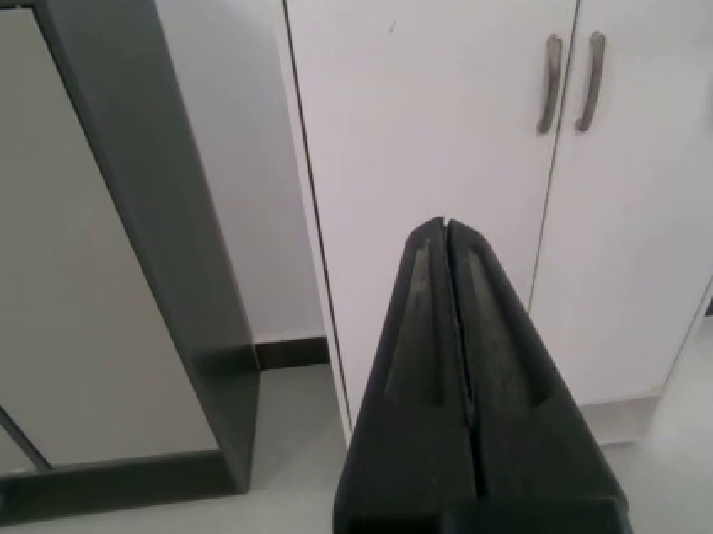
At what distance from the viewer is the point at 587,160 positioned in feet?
1.678

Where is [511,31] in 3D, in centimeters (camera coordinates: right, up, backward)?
(12.6, 19.2, -43.3)

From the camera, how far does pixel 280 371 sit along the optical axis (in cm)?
101.7

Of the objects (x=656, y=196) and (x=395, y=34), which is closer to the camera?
(x=395, y=34)

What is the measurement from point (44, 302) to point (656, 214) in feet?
2.110

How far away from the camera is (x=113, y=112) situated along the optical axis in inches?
19.91

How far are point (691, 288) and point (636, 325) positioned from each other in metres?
0.080

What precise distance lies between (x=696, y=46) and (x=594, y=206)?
0.561 ft

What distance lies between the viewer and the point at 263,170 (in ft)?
2.588

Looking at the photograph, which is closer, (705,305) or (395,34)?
(395,34)

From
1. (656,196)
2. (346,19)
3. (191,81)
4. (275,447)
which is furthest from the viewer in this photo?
(275,447)

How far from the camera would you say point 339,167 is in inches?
19.73

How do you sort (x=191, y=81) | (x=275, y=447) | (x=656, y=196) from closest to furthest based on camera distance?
1. (x=656, y=196)
2. (x=191, y=81)
3. (x=275, y=447)

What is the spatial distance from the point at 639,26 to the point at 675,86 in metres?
0.073

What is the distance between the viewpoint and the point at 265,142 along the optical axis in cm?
76.1

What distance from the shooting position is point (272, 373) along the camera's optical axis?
40.11 inches

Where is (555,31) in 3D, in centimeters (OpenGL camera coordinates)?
(16.4, 19.4, -43.4)

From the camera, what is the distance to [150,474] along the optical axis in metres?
0.803

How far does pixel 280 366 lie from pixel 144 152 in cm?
55.0

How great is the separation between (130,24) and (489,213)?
40.8 centimetres

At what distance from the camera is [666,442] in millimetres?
834

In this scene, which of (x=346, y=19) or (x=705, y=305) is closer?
(x=346, y=19)

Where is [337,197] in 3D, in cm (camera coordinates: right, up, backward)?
(-1.6, 6.5, -52.2)
